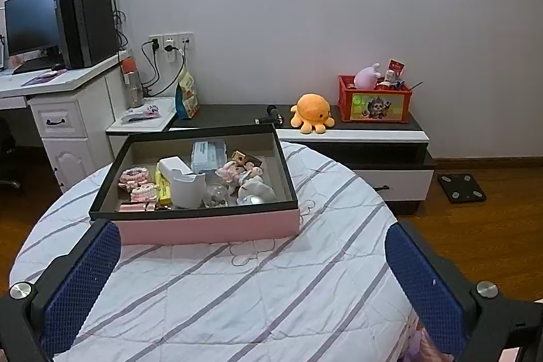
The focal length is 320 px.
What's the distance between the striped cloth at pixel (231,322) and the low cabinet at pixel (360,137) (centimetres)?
About 111.3 cm.
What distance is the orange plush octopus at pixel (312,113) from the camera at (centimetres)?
About 132.9 cm.
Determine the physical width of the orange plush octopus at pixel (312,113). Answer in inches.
Somewhere near 6.5 in.
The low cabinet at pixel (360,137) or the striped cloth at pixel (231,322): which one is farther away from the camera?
It's the low cabinet.
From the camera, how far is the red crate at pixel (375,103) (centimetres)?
I'd estimate 135.8 cm.
